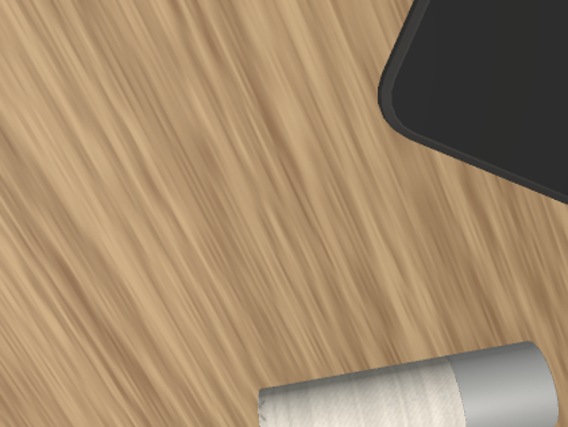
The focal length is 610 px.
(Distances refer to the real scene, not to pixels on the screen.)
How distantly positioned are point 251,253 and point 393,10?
0.215 feet

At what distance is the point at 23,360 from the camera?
0.521 feet

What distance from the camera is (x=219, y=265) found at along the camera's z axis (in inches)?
6.01

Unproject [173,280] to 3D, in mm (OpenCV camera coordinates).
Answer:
(-28, 17, 154)

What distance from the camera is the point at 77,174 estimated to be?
14.6cm

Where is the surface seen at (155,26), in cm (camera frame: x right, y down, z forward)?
(-2.8, -4.1, 13.7)

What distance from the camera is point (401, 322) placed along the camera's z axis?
0.158 meters

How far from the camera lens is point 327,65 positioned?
0.459ft

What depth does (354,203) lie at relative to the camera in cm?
14.9

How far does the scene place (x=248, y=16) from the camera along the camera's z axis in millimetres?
137

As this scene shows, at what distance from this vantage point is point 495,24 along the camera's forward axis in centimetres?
13.0

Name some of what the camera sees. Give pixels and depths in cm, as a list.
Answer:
- battery [412, 404]: 14.3 cm
